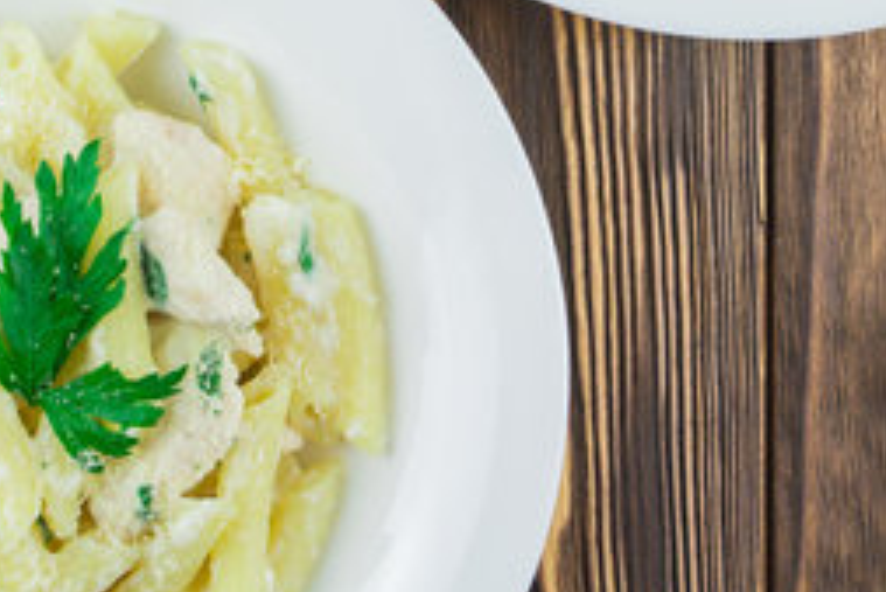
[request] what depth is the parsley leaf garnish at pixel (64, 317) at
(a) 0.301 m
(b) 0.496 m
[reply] (b)
